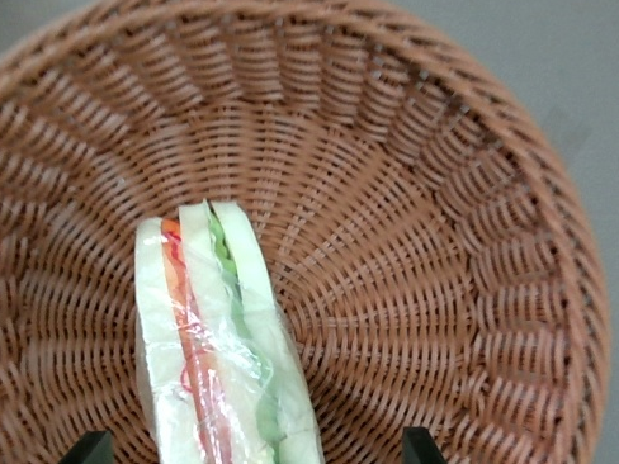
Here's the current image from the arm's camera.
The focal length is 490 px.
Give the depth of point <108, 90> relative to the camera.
21.0 cm
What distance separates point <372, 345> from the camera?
23.6 cm
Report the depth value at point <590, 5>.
26.1 cm
